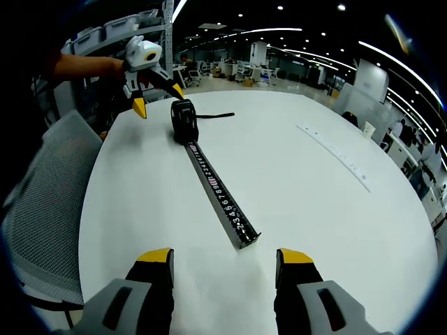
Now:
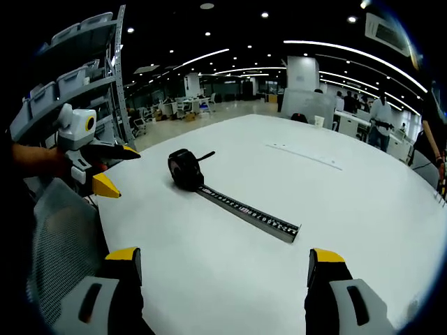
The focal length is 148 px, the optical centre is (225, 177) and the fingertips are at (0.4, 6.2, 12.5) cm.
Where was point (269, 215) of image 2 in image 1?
[234, 200]
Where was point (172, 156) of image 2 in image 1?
[173, 104]
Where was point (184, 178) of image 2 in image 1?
[178, 128]
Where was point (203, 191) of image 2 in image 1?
[190, 147]
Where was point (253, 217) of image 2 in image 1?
[215, 194]
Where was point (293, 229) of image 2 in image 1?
[249, 234]
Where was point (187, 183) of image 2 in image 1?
[178, 134]
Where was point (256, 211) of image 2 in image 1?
[223, 189]
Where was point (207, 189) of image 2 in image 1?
[195, 146]
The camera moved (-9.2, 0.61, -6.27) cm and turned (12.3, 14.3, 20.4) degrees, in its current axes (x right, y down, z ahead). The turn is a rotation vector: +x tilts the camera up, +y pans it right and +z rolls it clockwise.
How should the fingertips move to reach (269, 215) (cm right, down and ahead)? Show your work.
In image 1: (234, 200)
Lens distortion: small
Without the rotation = (234, 200) rotated by (-12.3, -14.3, -20.4) degrees = (211, 236)
Shift in x = 211 - 269 = -58 px
Pixels from centre = 211 - 225 = -14 px
Depth = (focal length × move right - pixels from centre × move ahead) / shift = (148 × (-9.2) - (-14) × (-6.27)) / (-58) = (-1361.6 - 87.78) / (-58) = -1449.38 / (-58) = 25.0 cm
Right of the camera ≈ 7.9 cm
Down from the camera ≈ 6.7 cm
Offset = (right, down, depth) - fingertips = (7.9, 6.7, 25.0) - (0.4, 6.2, 12.5) = (7.5, 0.5, 12.5) cm
Between the fingers? no
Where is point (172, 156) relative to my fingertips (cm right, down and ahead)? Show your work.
In image 1: (173, 104)
Lens distortion: too large to triangulate
Depth ≈ 31.6 cm
Right of the camera ≈ -11.8 cm
Down from the camera ≈ -4.7 cm
Offset = (right, down, depth) - fingertips = (-11.8, -4.7, 31.6) - (0.4, 6.2, 12.5) = (-12.2, -10.9, 19.1) cm
Between the fingers? no
